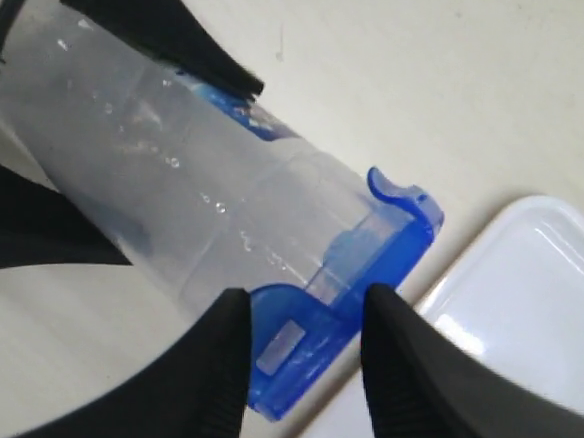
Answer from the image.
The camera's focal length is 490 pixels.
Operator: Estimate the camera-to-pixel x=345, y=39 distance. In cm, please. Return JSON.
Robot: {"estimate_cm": 23.7}
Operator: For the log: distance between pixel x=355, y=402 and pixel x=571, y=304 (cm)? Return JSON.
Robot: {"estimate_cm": 13.3}
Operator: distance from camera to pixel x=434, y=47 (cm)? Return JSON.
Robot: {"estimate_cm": 24.5}
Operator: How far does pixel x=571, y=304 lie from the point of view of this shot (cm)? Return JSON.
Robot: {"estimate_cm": 28.0}
